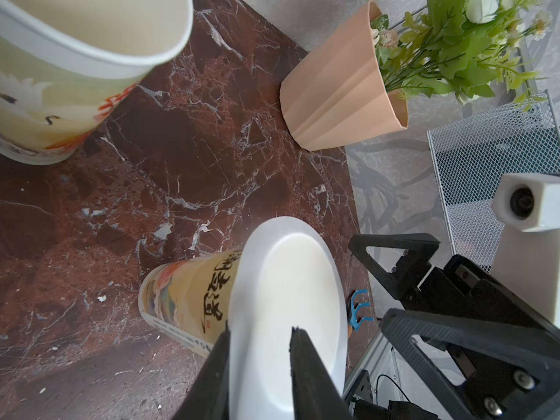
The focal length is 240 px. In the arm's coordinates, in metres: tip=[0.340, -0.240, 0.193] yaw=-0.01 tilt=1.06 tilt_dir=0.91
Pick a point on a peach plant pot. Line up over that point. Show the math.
Peach plant pot: at (338, 107)
Spot straight below the gripper: (244, 338)
Gap right in the image ≈ 0.240 m
Gap up in the image ≈ 0.279 m
Image right, in the arm's axes = (cos(yaw), sin(yaw)) = (cos(-0.01), sin(-0.01)) = (1.000, -0.010)
Image up, in the arm's axes = (-sin(yaw), cos(yaw)) = (0.010, 1.000)
Move = gap right · image right + gap up · image up = 0.240 · (1.000, -0.010) + 0.279 · (0.010, 1.000) = (0.243, 0.277) m
Goal = tip + move = (0.340, -0.240) + (0.243, 0.277) = (0.583, 0.037) m
Distance to move = √(0.243² + 0.277²) = 0.368 m
Already lined up (within 0.02 m)? 0.368 ≥ 0.02, so no
